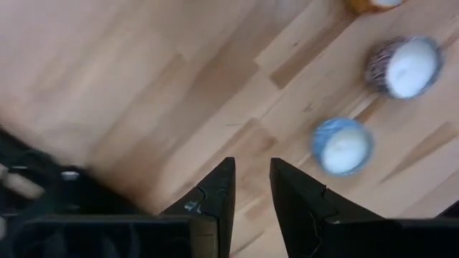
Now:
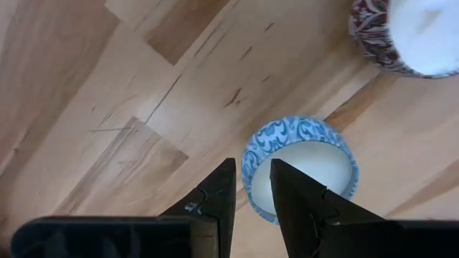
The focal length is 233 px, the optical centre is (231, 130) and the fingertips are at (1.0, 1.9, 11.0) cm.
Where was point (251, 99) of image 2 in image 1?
[316, 108]
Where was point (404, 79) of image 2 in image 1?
[390, 100]
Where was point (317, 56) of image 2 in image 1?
[350, 88]
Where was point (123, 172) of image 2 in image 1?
[238, 151]
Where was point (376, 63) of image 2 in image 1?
[377, 92]
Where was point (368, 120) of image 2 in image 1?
[374, 120]
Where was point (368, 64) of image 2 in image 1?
[373, 92]
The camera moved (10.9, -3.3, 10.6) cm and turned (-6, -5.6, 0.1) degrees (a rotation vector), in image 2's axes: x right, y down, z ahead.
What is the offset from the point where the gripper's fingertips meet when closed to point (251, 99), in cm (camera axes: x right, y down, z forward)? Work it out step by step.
In image 1: (316, 108)
Lens distortion: small
Corrected for the turn = (316, 108) rotated by (6, 5.6, -0.1) degrees = (344, 81)
Disparity in x = 344 - 251 = 93 px
Pixels from centre = 344 - 231 = 113 px
Depth = (focal length · move right - pixels from centre · move ahead) / disparity = (233 · 10.9 - 113 · 10.6) / 93 = (2539.7 - 1197.8) / 93 = 1341.9 / 93 = 14.4 cm
Right of the camera = (x - centre x) · depth / focal length = (251 - 231) · 14.4 / 233 = 1.2 cm
Down from the camera = (y - centre y) · depth / focal length = (99 - 130) · 14.4 / 233 = -1.9 cm
From the fingertips = (right, down, depth) - fingertips = (1.2, -1.9, 14.4) - (1.0, 1.9, 11.0) = (0.2, -3.8, 3.4) cm
Between the fingers? no
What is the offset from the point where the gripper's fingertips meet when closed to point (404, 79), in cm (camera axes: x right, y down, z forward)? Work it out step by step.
In image 1: (390, 100)
Lens distortion: small, but the shift is too small to rely on once the turn is undone
Depth by eye ≈ 14.1 cm
Right of the camera = (x - centre x) · depth / focal length = (404 - 231) · 14.1 / 233 = 10.5 cm
Down from the camera = (y - centre y) · depth / focal length = (79 - 130) · 14.1 / 233 = -3.1 cm
From the fingertips = (right, down, depth) - fingertips = (10.5, -3.1, 14.1) - (1.0, 1.9, 11.0) = (9.5, -5.0, 3.1) cm
Between the fingers? no
